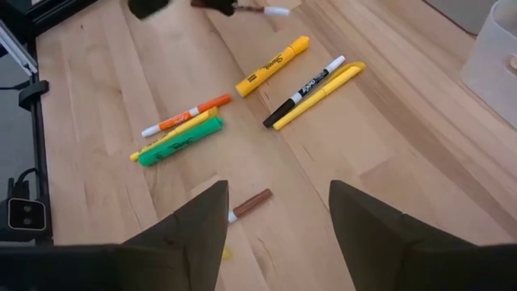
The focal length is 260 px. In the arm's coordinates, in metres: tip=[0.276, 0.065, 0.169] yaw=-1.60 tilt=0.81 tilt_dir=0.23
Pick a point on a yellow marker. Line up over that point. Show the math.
Yellow marker: pixel (250, 83)
Spot straight below the gripper: (313, 234)
Offset right in the image ≈ -0.065 m
Offset up in the image ≈ 0.190 m
Image right, in the arm's axes = (cos(yaw), sin(yaw)) = (cos(-1.60), sin(-1.60)) = (-0.029, -1.000)
Image up, in the arm's axes = (-sin(yaw), cos(yaw)) = (1.000, -0.029)
Move = offset right · image right + offset up · image up = -0.065 · (-0.029, -1.000) + 0.190 · (1.000, -0.029) = (0.192, 0.059) m
New position = tip + move = (0.276, 0.065) + (0.192, 0.059) = (0.468, 0.124) m
Length of the move = √(0.192² + 0.059²) = 0.201 m
Lined up before the move (within 0.02 m)? 0.201 ≥ 0.02, so no
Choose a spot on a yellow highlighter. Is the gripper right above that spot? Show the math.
Yellow highlighter: pixel (211, 113)
Spot straight below the gripper: (313, 234)
Offset right in the image ≈ -0.121 m
Offset up in the image ≈ 0.156 m
Image right, in the arm's axes = (cos(yaw), sin(yaw)) = (cos(-1.60), sin(-1.60)) = (-0.029, -1.000)
Image up, in the arm's axes = (-sin(yaw), cos(yaw)) = (1.000, -0.029)
Move = offset right · image right + offset up · image up = -0.121 · (-0.029, -1.000) + 0.156 · (1.000, -0.029) = (0.160, 0.116) m
New position = tip + move = (0.276, 0.065) + (0.160, 0.116) = (0.436, 0.181) m
Length of the move = √(0.160² + 0.116²) = 0.198 m
Lined up (within 0.02 m)? 0.198 ≥ 0.02, so no
